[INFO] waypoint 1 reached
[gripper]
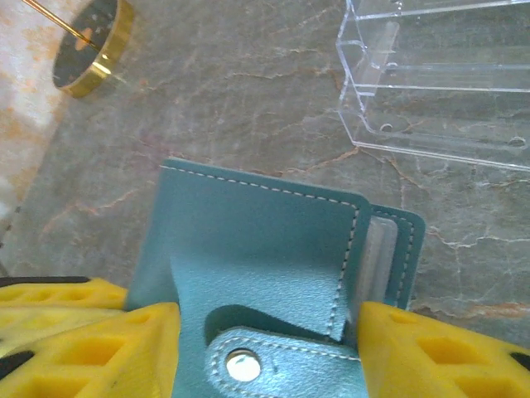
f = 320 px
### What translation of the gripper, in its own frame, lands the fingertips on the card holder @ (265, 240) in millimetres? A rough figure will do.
1 millimeter left, 24 millimeters up and 4 millimeters forward

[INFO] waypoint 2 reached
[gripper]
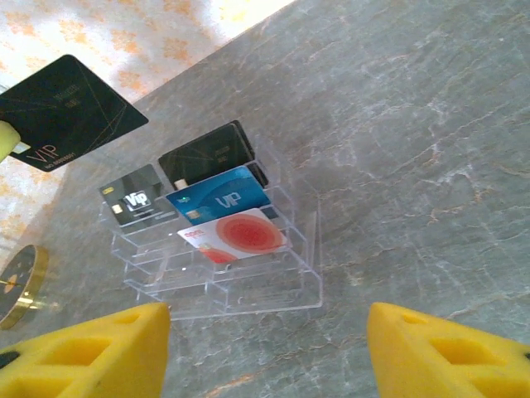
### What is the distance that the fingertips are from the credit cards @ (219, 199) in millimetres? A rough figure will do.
172 millimeters

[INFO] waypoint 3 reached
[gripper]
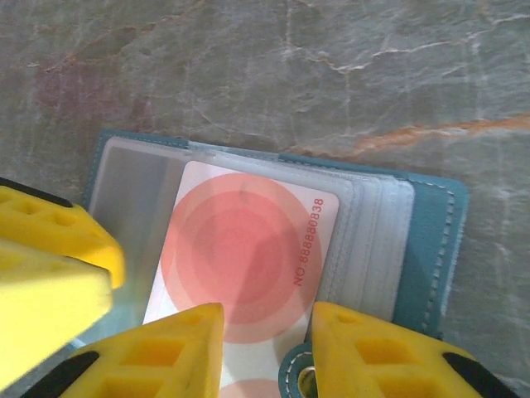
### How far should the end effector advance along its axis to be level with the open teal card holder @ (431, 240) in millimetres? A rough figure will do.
8 millimeters

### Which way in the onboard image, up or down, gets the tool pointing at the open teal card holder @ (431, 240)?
Up

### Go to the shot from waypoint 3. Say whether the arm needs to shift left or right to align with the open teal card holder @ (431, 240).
Right

